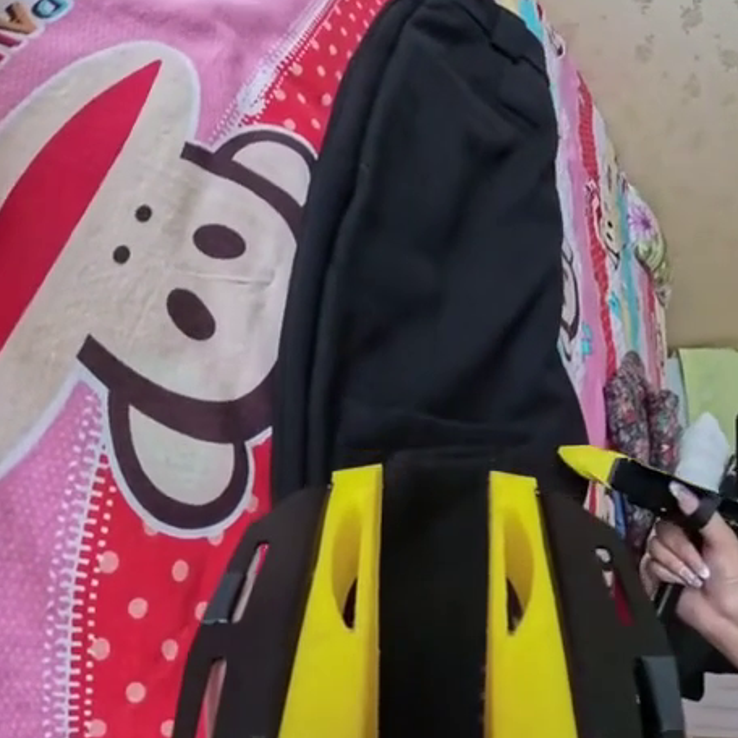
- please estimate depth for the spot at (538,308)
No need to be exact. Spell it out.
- forty-six centimetres
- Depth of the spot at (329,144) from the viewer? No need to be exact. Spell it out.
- thirty-one centimetres
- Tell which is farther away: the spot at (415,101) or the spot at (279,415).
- the spot at (415,101)
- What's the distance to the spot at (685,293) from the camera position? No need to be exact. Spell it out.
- two hundred twenty-three centimetres
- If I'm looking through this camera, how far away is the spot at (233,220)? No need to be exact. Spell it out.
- twenty-six centimetres
